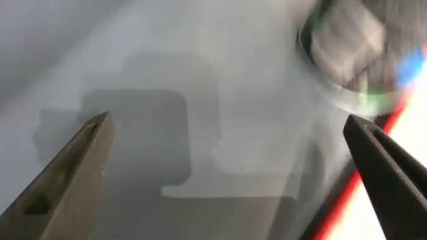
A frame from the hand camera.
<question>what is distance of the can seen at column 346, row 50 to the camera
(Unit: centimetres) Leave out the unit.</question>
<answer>12.6</answer>
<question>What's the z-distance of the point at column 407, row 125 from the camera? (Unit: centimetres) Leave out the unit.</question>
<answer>15.6</answer>
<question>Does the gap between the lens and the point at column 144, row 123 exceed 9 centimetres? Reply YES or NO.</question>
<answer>YES</answer>
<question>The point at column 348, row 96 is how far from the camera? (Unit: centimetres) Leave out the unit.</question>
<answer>14.6</answer>
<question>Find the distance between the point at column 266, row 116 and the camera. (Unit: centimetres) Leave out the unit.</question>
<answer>14.0</answer>
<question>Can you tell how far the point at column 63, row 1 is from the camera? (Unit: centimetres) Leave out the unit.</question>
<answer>15.7</answer>
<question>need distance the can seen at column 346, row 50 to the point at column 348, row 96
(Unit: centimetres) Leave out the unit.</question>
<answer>2.9</answer>
